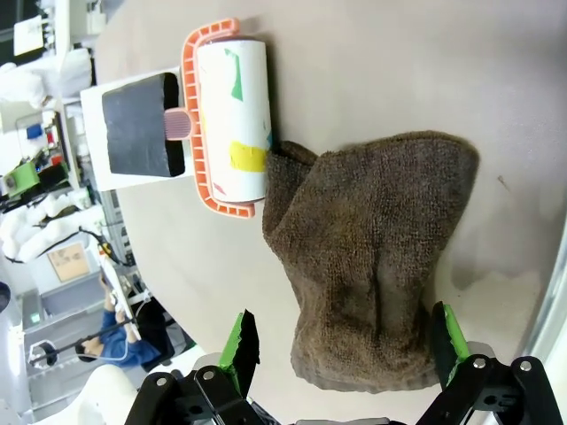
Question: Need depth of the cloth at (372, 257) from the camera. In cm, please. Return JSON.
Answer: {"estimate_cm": 14.9}

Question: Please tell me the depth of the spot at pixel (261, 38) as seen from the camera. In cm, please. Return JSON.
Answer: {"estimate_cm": 18.9}

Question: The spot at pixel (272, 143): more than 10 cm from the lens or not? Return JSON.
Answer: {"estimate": true}

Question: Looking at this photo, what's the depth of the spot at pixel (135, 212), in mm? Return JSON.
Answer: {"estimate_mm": 582}

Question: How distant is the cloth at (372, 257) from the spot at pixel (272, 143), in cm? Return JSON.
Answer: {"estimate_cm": 10.1}

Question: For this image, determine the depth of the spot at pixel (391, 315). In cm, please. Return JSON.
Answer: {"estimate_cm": 14.8}

